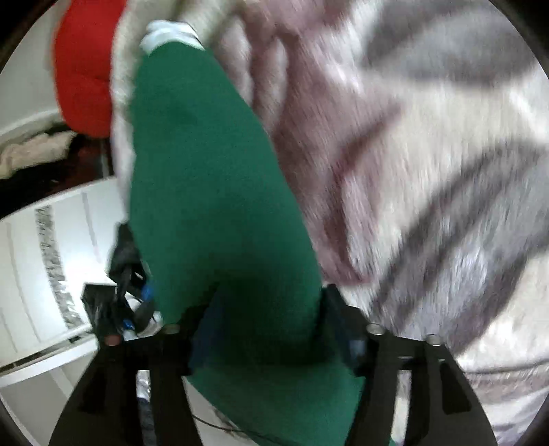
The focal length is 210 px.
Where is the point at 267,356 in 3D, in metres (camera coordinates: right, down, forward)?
(-0.003, 0.060, 0.090)

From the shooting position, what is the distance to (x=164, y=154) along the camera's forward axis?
0.10 metres

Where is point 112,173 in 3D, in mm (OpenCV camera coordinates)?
(-1163, -421, 1149)

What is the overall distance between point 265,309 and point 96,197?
4.696 feet

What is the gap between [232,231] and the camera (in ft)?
0.32

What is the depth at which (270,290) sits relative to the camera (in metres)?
0.09

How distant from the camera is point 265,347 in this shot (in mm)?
91

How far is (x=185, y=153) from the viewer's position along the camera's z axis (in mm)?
100

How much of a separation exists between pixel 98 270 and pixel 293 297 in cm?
132.3

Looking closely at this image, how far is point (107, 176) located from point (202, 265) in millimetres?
1595

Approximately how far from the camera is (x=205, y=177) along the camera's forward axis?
0.10 meters

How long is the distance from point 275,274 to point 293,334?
3.1 cm

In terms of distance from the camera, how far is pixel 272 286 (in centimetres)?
9.4

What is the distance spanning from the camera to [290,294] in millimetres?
94
